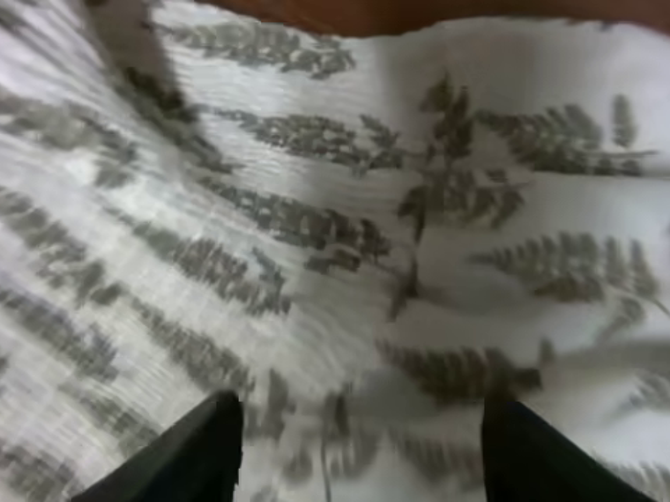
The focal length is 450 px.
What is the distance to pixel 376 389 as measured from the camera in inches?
7.41

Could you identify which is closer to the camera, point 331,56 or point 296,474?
point 296,474

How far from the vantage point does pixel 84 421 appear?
0.18 metres

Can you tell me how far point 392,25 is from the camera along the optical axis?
209 millimetres

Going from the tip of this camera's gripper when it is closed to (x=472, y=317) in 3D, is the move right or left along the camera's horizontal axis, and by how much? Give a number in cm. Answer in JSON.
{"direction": "right", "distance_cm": 5.5}

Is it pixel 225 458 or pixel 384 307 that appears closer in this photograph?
pixel 225 458

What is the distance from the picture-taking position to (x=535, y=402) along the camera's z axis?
188 mm

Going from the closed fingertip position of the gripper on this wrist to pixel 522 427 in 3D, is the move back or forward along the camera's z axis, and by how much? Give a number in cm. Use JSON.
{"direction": "back", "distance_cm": 2.3}

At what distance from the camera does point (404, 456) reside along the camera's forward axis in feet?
0.59

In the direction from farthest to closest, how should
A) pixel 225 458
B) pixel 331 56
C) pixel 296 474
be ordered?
1. pixel 331 56
2. pixel 296 474
3. pixel 225 458

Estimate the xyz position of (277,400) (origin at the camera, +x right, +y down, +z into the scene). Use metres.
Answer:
(-0.023, 0.061, 0.186)

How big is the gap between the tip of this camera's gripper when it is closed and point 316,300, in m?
0.10

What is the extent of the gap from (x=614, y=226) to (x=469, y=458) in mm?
117

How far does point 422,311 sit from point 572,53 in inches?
5.91

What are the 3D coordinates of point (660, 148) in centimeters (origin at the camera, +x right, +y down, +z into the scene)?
(16.3, -5.1, 21.8)

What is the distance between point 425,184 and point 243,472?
140 mm

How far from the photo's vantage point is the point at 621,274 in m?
0.19

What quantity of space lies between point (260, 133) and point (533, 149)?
127mm

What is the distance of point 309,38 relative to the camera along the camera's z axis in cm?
20.5

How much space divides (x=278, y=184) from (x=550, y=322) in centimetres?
13.0

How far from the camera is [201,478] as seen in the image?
0.08m

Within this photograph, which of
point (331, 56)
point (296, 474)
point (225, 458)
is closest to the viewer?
point (225, 458)

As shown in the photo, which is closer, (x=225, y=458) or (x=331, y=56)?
(x=225, y=458)

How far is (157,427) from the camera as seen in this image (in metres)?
0.18

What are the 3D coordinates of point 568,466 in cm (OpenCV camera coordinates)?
(3.3, 3.0, 6.2)

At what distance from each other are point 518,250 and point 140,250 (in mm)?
155

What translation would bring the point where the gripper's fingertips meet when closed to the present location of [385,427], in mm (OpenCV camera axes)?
(18, 38, 88)
